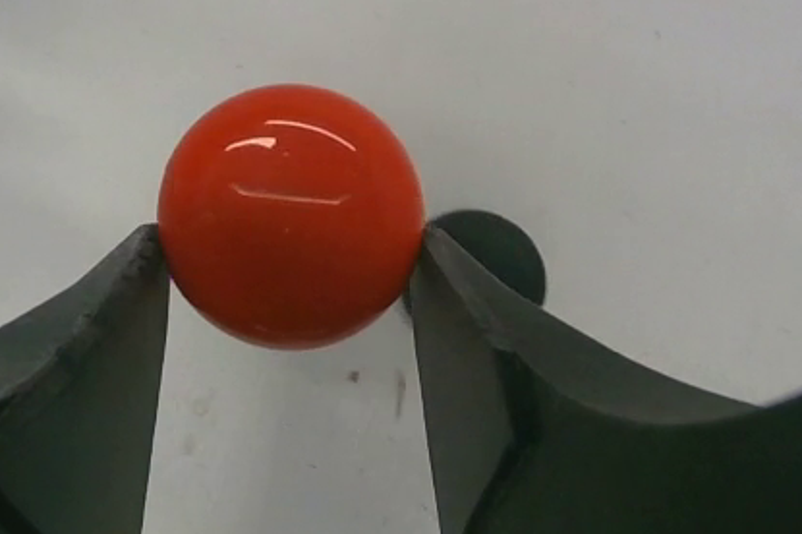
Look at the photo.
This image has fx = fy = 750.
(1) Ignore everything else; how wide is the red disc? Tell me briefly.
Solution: Measured across, the red disc comes to 4.7 cm.
